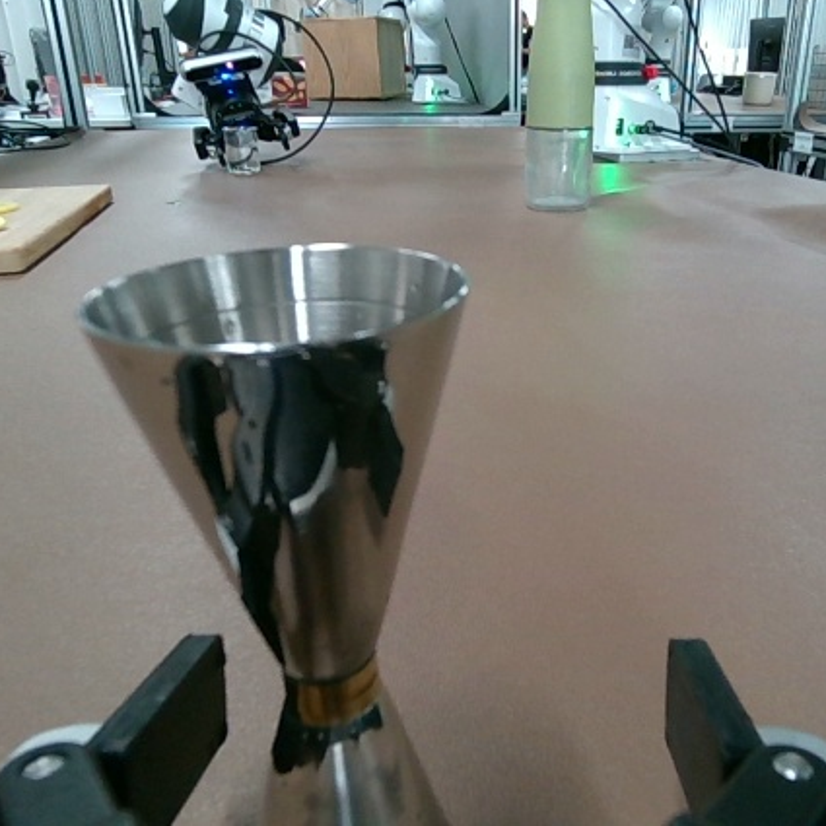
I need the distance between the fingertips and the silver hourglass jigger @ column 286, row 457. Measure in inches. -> 3.6
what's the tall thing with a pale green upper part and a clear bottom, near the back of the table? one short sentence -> It looks like a bottle or grinder with a pale green body and a clear base.
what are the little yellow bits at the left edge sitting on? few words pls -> a light wooden board
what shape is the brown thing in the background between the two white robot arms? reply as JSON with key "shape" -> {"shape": "box"}
